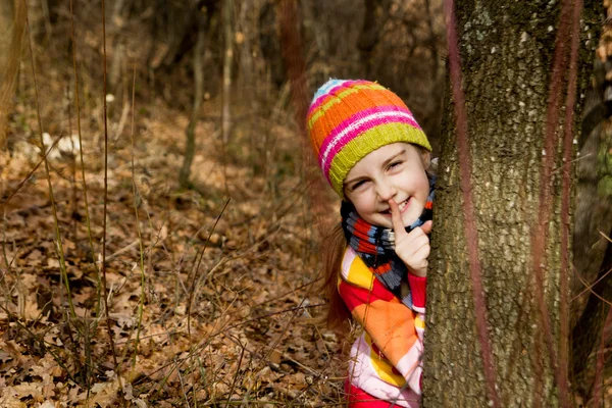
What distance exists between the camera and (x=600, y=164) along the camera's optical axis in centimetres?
312

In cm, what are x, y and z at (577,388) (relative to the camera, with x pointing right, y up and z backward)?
(141, -95, -309)

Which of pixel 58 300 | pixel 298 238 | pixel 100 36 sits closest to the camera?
pixel 58 300

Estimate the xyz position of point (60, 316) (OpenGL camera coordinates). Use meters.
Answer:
(-1.31, -0.60, -3.18)

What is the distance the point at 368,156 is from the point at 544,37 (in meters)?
0.73

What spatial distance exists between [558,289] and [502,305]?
0.57 feet

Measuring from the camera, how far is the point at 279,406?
8.73ft

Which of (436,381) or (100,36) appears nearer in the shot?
(436,381)

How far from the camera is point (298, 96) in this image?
3307 millimetres

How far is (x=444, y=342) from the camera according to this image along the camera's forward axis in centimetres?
197

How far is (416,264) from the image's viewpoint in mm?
2111

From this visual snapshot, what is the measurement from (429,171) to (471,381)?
0.83 m

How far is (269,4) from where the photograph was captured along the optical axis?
9266 mm

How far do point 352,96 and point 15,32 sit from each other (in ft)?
3.99

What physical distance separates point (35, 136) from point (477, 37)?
18.8ft

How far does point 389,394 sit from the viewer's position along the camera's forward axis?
7.55 ft

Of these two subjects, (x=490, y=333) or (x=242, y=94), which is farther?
(x=242, y=94)

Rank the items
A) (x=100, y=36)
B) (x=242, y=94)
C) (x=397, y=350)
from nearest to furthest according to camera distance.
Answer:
1. (x=397, y=350)
2. (x=242, y=94)
3. (x=100, y=36)

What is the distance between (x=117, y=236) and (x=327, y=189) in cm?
196

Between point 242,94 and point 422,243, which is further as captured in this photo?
point 242,94

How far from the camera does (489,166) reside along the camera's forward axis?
6.05 feet

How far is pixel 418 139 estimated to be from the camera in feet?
7.48

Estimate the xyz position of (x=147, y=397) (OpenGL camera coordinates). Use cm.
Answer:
(-70, -85, -263)
